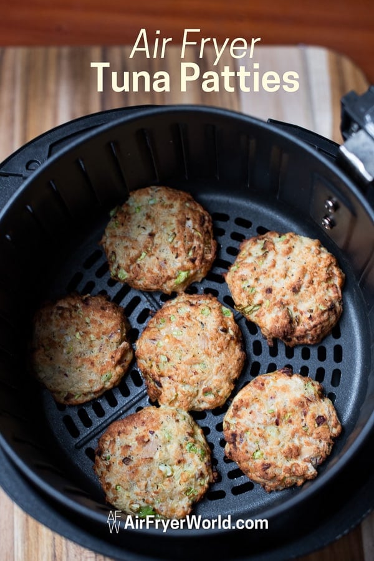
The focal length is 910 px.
i wonder if the perforated basket bottom at <259, 356> is wider than 10 centimeters
Yes
Quick check: width of the golden brown tuna patty at <280, 429> (centimeters)?
6.7
How far is the perforated basket bottom at <259, 356> to the golden brown tuna patty at <280, 429> (centimeters)?
5.2
